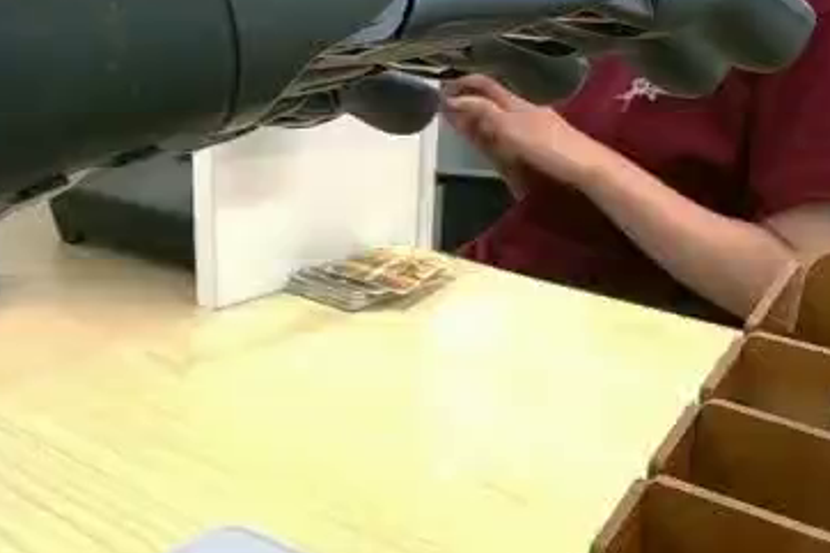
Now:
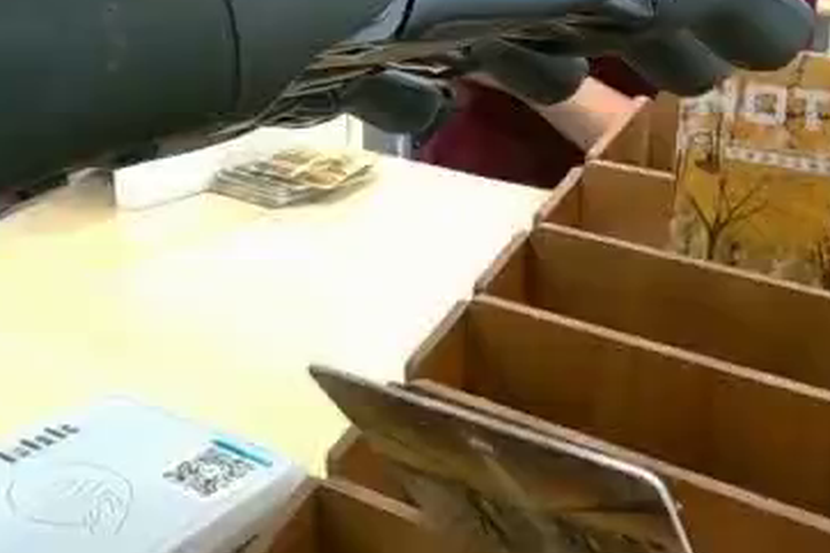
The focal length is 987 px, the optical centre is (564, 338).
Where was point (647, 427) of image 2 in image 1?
out of view
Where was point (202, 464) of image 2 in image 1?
out of view
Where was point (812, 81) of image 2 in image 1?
out of view
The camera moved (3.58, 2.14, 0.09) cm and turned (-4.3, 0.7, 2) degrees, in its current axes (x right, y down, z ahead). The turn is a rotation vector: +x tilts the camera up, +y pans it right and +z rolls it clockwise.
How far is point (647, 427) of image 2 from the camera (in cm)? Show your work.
Match in image 1: out of view, so can't triangulate
Estimated depth: about 19.3 cm
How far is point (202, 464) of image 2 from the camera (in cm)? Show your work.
Match in image 1: out of view, so can't triangulate
Estimated depth: about 27.0 cm
